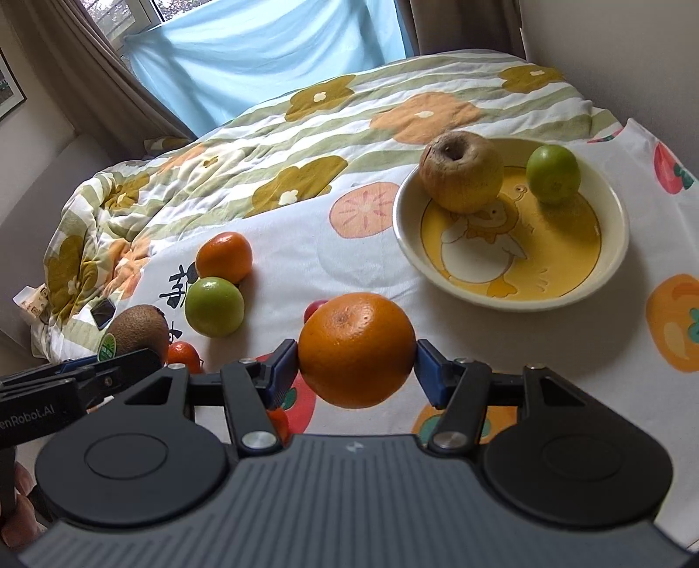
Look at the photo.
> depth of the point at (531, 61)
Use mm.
Looks like 1061 mm.
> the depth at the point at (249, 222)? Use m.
Depth: 0.40 m.
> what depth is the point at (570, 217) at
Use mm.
240 mm from the camera.
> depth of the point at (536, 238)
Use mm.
242 mm from the camera.
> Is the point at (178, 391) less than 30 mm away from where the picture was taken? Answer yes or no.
No
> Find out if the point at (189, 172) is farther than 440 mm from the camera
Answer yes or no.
Yes
